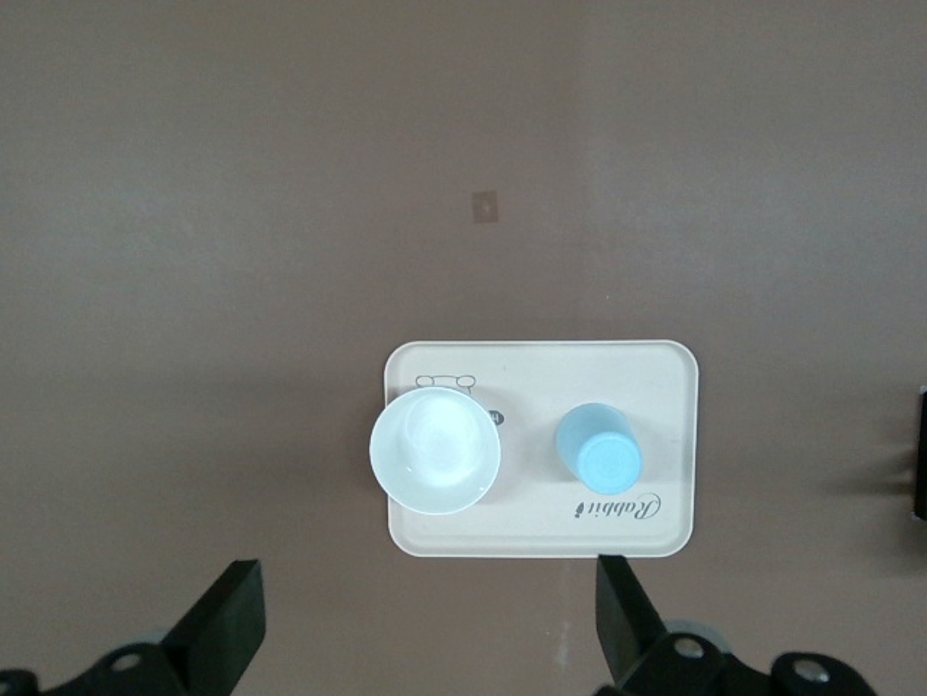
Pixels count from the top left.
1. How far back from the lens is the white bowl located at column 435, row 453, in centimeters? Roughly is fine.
55 cm
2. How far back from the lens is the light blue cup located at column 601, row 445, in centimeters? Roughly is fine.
47 cm
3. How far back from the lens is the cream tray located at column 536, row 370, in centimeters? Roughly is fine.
56 cm
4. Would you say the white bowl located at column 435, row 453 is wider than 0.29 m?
No
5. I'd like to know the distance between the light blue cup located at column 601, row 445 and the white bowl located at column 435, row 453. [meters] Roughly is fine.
0.17 m
